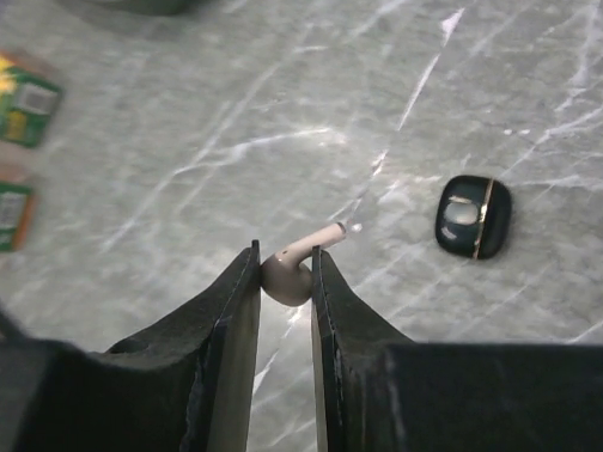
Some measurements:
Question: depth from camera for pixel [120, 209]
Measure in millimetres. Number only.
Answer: 439

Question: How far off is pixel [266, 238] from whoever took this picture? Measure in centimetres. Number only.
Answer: 37.5

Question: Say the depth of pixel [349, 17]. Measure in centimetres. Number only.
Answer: 36.2

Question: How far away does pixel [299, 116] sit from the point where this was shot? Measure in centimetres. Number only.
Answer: 37.2

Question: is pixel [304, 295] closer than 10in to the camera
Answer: yes

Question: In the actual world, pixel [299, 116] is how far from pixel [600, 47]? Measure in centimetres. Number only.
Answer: 21.0

